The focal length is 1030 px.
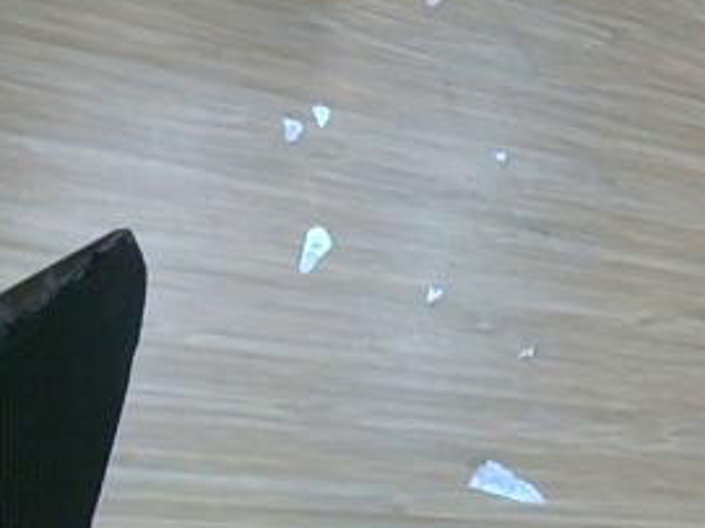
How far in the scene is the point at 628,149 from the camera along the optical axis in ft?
1.19

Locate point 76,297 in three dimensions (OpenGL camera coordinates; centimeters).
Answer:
(-3.3, -0.4, -12.9)

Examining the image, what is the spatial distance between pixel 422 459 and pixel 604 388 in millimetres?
75

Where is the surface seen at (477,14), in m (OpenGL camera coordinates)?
(0.041, 0.083, -0.331)

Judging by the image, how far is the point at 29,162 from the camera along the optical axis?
1.023ft

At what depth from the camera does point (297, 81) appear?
0.32 meters

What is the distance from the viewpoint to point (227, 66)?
12.45 inches

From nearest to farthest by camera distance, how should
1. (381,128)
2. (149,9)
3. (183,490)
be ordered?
(149,9), (381,128), (183,490)

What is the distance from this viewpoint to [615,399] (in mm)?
398

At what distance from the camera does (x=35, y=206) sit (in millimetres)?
317

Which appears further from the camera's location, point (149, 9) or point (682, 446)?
point (682, 446)

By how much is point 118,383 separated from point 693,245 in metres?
0.29

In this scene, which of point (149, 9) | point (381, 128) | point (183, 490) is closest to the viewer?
point (149, 9)

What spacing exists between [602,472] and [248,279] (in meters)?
0.17

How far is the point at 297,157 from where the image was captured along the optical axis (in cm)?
33.2

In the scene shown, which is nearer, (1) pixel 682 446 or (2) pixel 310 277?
(2) pixel 310 277

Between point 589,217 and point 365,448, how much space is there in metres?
0.12

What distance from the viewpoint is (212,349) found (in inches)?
13.65

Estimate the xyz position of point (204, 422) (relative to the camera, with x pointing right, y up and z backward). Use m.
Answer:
(-0.048, -0.051, -0.355)

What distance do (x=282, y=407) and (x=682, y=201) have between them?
16.4 centimetres

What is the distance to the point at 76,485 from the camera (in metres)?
0.13

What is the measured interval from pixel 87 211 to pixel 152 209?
1.9cm

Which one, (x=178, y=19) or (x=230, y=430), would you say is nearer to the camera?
(x=178, y=19)
